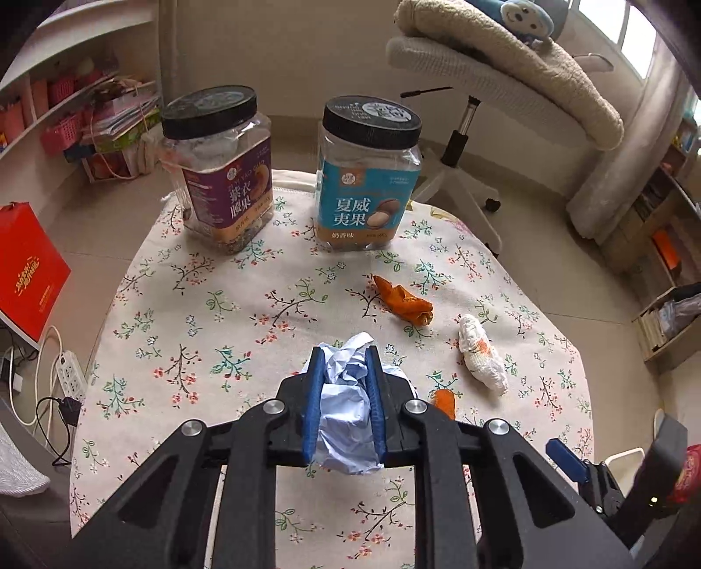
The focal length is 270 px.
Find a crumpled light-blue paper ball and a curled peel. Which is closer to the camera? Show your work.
Crumpled light-blue paper ball: pixel (346, 420), depth: about 9.0 cm
Curled peel: pixel (403, 302), depth: about 26.3 cm
Compare the depths: 9.0 < 26.3
Closer to the camera: crumpled light-blue paper ball
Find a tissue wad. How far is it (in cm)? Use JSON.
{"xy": [482, 355], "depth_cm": 23.7}
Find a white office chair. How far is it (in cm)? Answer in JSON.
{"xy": [465, 131], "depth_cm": 62.5}
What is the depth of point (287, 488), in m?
0.169
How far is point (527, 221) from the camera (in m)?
0.951
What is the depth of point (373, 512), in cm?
16.6
